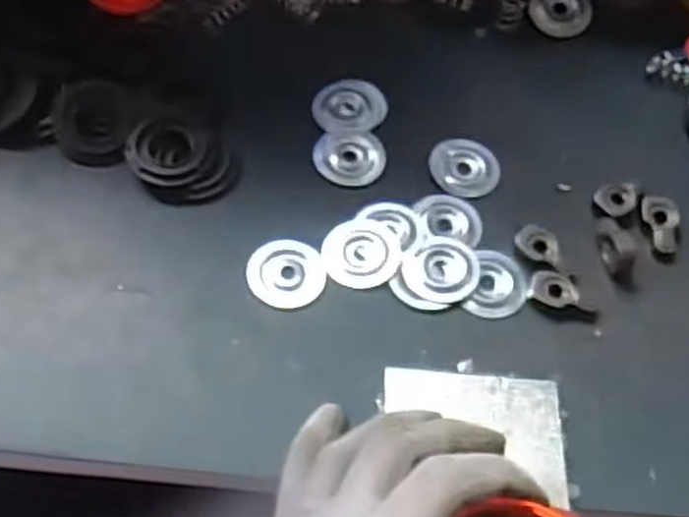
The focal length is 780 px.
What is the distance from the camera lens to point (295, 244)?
0.370 metres

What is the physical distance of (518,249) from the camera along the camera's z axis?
0.376 meters

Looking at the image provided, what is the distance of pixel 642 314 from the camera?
0.369m

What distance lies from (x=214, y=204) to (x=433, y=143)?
0.388 feet

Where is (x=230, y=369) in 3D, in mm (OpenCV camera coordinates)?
(-51, 49, 339)

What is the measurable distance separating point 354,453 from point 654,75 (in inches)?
11.25

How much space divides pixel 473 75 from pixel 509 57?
27 mm

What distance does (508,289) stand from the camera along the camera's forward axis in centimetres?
36.7

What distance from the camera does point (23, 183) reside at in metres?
0.376

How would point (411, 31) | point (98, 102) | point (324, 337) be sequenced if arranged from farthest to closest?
point (411, 31) > point (98, 102) > point (324, 337)

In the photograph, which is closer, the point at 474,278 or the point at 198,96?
the point at 474,278

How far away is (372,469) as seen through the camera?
27.7 cm

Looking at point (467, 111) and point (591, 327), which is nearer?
point (591, 327)

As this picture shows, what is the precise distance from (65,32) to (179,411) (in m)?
0.220

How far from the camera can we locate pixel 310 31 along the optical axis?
1.430 ft

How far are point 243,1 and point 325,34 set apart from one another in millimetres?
51

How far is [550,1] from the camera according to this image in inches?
17.91

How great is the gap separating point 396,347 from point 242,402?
0.073 m

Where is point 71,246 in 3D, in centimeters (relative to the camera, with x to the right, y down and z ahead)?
(-13.1, -0.6, 36.3)

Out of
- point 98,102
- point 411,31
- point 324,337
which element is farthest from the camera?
point 411,31

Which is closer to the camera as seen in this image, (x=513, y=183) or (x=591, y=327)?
(x=591, y=327)

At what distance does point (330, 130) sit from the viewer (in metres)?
0.404

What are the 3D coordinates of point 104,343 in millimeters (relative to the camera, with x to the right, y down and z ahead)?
(-107, 38, 337)
